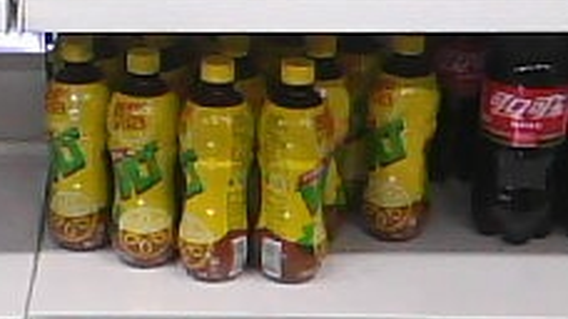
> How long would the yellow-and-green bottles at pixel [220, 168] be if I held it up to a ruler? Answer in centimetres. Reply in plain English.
Along its longest axis, the yellow-and-green bottles at pixel [220, 168] measure 20.6 cm.
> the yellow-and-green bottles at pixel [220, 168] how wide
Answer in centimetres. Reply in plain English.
To grasp the yellow-and-green bottles at pixel [220, 168], the gripper must open about 5.9 cm.
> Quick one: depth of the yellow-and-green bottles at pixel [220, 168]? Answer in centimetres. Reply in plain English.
The camera's distance to the yellow-and-green bottles at pixel [220, 168] comes out to 107.0 cm.
